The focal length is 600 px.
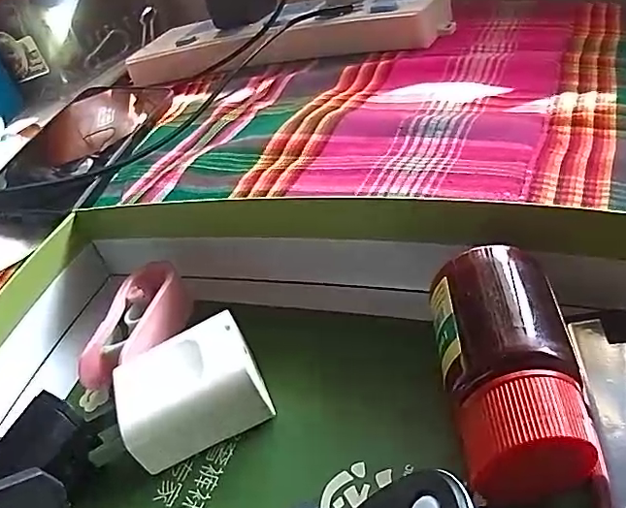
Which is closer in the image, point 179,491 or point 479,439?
point 479,439

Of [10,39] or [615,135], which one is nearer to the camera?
[615,135]

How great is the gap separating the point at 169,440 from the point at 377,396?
0.06 metres

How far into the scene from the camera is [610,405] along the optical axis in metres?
0.12

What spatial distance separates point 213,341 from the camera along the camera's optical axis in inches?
6.38

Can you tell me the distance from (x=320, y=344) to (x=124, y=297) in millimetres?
72

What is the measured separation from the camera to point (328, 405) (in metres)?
0.16

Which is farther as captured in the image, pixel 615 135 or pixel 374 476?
pixel 615 135

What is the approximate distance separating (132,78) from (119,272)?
0.29m

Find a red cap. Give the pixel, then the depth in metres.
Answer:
(529, 437), 0.103 metres

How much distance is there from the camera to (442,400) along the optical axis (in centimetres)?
14.9

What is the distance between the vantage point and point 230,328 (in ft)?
0.54

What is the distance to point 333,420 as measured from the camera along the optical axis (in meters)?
0.15

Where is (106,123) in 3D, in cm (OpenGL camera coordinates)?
(-13.7, 9.0, -37.4)

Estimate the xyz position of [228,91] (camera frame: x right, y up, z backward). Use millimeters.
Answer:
(-58, 111, -394)

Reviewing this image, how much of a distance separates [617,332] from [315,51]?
1.027ft

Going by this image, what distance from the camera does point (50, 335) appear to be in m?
0.22

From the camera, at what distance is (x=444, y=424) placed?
143mm
